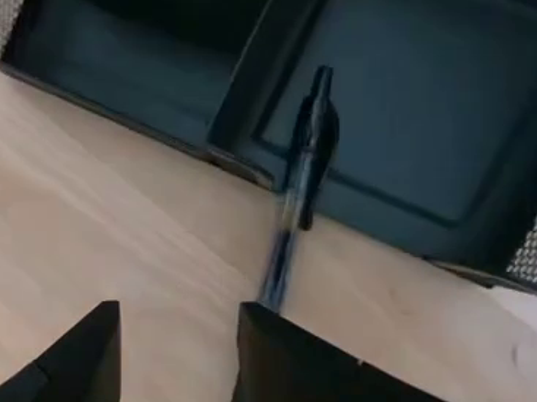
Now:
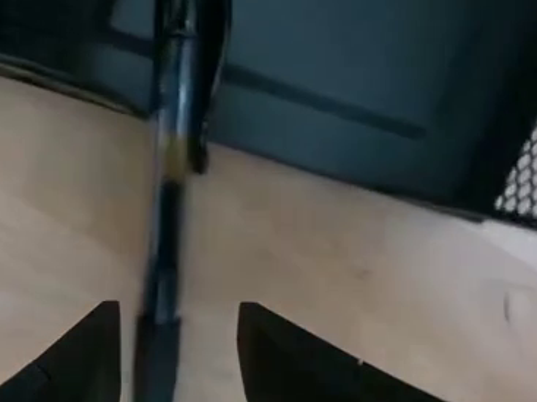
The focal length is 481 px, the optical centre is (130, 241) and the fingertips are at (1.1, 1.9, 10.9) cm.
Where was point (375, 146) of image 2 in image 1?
[422, 229]
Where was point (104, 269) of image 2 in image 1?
[236, 281]
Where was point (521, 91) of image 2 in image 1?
[527, 199]
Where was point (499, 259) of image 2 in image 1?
[506, 316]
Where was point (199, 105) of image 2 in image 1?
[311, 189]
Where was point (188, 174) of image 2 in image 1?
[298, 229]
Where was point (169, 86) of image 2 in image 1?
[295, 177]
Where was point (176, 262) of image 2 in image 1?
[283, 279]
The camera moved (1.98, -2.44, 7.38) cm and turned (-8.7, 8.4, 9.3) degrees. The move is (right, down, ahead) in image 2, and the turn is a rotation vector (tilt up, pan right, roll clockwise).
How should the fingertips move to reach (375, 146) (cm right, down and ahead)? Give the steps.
In image 1: (422, 229)
Lens distortion: small
Without the rotation = (422, 229) rotated by (8.7, -8.4, -9.3) degrees = (327, 119)
Shift in x = 327 - 375 = -48 px
Pixels from centre = 327 - 130 = 197 px
Depth = (focal length * move right - pixels from centre * move ahead) / shift = (481 * 1.98 - 197 * 7.38) / (-48) = (952.38 - 1453.86) / (-48) = -501.48 / (-48) = 10.4 cm
Right of the camera = (x - centre x) * depth / focal length = (375 - 130) * 10.4 / 481 = 5.3 cm
Down from the camera = (y - centre y) * depth / focal length = (146 - 241) * 10.4 / 481 = -2.1 cm
Offset = (right, down, depth) - fingertips = (5.3, -2.1, 10.4) - (1.1, 1.9, 10.9) = (4.2, -4.0, -0.5) cm
Between the fingers? no
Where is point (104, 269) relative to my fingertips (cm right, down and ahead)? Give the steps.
In image 1: (236, 281)
Lens distortion: small
Without the rotation = (236, 281) rotated by (8.7, -8.4, -9.3) degrees = (163, 196)
Shift in y = 196 - 269 = -73 px
Pixels from centre = 196 - 241 = -45 px
Depth = (focal length * move down - pixels from centre * move ahead) / shift = (481 * (-2.44) - (-45) * 7.38) / (-73) = (-1173.64 - (-332.1)) / (-73) = -841.54 / (-73) = 11.5 cm
Right of the camera = (x - centre x) * depth / focal length = (104 - 130) * 11.5 / 481 = -0.6 cm
Down from the camera = (y - centre y) * depth / focal length = (269 - 241) * 11.5 / 481 = 0.7 cm
Offset = (right, down, depth) - fingertips = (-0.6, 0.7, 11.5) - (1.1, 1.9, 10.9) = (-1.7, -1.2, 0.6) cm
Between the fingers? maybe
